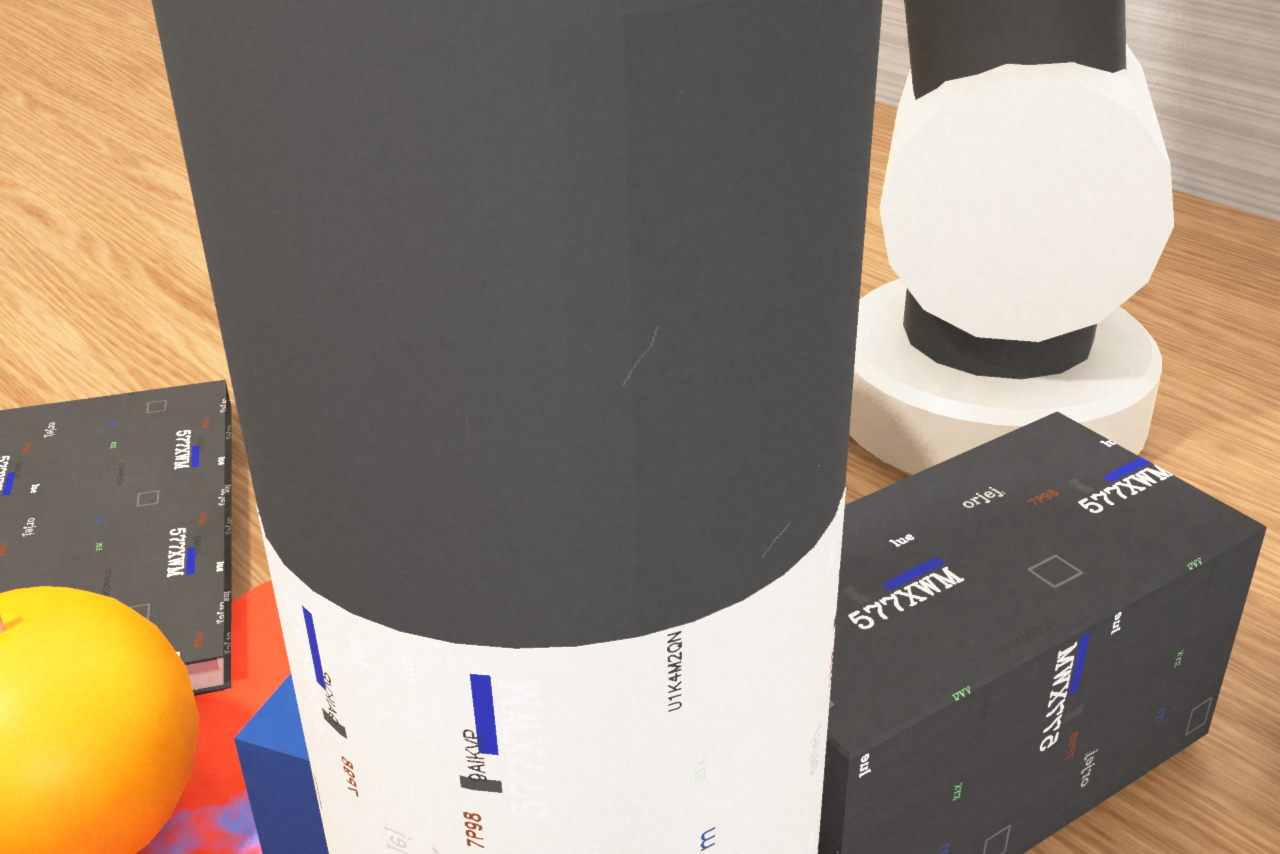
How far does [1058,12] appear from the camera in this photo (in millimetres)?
398

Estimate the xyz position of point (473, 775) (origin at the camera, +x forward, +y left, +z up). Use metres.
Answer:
(0.180, 0.022, -0.047)

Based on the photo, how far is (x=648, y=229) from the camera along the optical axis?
14.0 cm

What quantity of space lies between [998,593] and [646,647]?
0.519 feet

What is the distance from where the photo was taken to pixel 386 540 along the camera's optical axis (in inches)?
6.40

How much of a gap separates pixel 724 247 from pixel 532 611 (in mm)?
51

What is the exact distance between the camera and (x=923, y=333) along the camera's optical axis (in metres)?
0.47

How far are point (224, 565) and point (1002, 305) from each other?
26.4cm

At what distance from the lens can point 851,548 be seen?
321 millimetres

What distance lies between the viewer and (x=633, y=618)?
16.7 cm

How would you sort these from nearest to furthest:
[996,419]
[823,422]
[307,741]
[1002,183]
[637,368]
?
[637,368] < [823,422] < [307,741] < [1002,183] < [996,419]

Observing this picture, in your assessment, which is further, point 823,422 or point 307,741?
point 307,741

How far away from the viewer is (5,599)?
318mm

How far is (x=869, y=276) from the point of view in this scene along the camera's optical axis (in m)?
0.61

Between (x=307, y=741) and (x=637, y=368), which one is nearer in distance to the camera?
(x=637, y=368)

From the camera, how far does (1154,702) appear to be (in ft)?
1.10

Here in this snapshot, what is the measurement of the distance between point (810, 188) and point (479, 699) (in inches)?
3.01

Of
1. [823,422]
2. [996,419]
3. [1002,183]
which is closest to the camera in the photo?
[823,422]

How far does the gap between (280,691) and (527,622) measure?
17.4cm

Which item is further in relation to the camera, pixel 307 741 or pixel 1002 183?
pixel 1002 183

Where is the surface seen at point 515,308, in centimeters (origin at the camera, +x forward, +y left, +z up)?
(14.2, 1.3, 1.3)

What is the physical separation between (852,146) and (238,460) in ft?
1.24

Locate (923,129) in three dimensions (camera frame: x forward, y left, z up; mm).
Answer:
(408, -86, 90)
